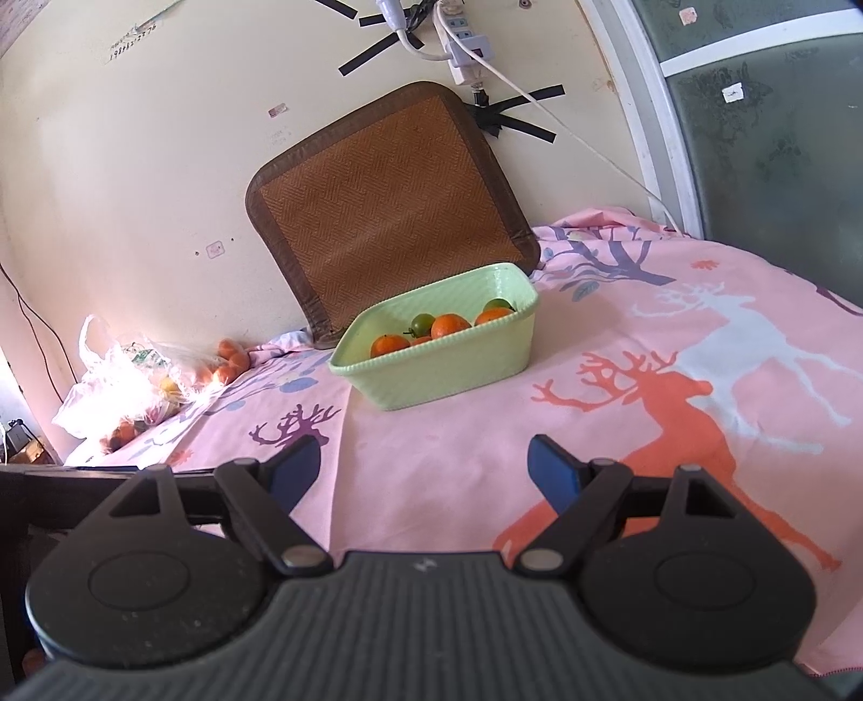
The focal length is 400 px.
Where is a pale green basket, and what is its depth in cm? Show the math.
Location: (478, 356)
Edges: (337, 374), (535, 308)
Size in pixels = sqrt((535 - 337)^2 + (374 - 308)^2) = 209 px
Physical size: about 14.8 cm
Distance from the camera = focal length * physical size / size in pixels = 400 * 14.8 / 209 = 28.3 cm
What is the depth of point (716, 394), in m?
0.19
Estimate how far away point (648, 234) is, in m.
0.48
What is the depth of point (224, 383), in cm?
59.0
